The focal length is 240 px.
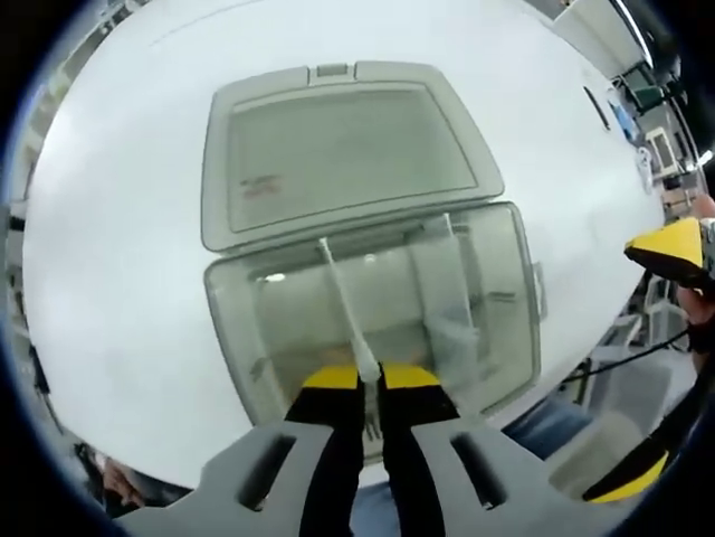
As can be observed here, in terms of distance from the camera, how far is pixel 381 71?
0.429 ft

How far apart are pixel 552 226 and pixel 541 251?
34 mm

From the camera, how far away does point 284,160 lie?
0.120 meters

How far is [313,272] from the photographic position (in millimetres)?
138

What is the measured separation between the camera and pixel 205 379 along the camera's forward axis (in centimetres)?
11.9

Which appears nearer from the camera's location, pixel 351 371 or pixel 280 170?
pixel 351 371

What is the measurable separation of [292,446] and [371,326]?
0.318ft

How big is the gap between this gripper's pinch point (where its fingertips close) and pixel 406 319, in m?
0.036

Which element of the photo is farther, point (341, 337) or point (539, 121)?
point (539, 121)

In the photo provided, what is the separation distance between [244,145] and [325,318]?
11.5 centimetres

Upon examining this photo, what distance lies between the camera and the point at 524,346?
12.0cm

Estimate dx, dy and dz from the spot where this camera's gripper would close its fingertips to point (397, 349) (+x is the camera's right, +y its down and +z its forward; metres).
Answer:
(0.021, 0.006, 0.018)

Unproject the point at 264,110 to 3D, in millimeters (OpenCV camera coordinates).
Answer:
(-68, -98, 123)

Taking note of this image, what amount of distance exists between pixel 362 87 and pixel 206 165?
0.383ft

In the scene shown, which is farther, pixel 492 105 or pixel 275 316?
pixel 492 105

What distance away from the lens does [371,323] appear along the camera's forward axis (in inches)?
5.56

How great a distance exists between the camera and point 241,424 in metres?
0.120

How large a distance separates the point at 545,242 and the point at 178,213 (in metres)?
0.298

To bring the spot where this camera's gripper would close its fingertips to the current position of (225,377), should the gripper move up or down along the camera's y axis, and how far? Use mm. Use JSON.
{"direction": "down", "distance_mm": 27}

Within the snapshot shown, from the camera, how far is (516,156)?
17.4cm

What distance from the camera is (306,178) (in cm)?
12.1

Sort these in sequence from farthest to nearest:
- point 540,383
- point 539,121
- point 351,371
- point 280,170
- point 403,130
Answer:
1. point 539,121
2. point 540,383
3. point 403,130
4. point 280,170
5. point 351,371

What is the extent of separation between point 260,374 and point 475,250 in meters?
0.159

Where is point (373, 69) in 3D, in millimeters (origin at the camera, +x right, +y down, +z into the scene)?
(4, -135, 129)

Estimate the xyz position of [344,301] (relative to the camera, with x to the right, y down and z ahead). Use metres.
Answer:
(-0.014, 0.025, 0.140)

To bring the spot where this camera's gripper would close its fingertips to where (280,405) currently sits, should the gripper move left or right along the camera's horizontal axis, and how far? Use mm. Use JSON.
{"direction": "left", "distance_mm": 50}

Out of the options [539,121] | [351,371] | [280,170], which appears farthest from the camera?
[539,121]
